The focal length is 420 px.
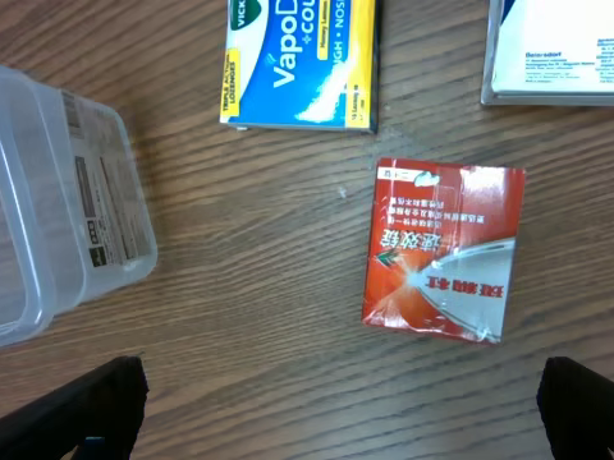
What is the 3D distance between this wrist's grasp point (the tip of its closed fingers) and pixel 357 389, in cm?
16.5

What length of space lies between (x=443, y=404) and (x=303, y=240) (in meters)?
0.125

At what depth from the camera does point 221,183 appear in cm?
25.9

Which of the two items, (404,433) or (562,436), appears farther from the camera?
(404,433)

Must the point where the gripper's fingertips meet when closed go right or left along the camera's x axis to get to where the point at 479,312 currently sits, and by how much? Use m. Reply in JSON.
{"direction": "right", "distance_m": 0.077}

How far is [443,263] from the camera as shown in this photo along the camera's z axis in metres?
0.199

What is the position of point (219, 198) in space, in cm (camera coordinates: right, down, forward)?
(-5.3, -1.9, 26.0)

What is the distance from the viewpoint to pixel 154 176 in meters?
0.270

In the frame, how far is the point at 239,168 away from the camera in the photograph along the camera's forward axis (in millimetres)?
255

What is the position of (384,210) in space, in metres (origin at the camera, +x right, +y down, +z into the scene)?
(0.039, -0.010, 0.204)

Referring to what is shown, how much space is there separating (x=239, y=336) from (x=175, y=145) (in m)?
0.126

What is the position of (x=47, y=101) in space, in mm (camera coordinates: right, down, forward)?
(-123, -61, 206)

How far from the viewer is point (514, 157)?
21.2cm

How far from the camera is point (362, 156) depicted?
0.768 ft

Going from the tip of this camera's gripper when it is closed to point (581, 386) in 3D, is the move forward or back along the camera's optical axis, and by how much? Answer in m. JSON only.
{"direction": "back", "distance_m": 0.019}

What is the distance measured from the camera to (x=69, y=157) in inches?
8.13

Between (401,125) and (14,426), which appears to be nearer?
(14,426)

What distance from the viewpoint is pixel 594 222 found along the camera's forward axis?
20.4 cm

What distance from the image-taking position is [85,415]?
0.077 metres

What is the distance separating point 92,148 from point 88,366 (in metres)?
0.159

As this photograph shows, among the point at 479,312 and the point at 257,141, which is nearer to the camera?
the point at 479,312

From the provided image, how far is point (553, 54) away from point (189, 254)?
0.225m

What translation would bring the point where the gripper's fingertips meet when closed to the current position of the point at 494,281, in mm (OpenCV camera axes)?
(83, -10, 98)

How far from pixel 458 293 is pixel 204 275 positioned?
0.155 m

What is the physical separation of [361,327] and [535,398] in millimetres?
103

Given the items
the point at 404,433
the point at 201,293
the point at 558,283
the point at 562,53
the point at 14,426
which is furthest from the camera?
the point at 201,293

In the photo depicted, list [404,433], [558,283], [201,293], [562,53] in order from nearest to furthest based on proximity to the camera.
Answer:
[562,53], [558,283], [404,433], [201,293]
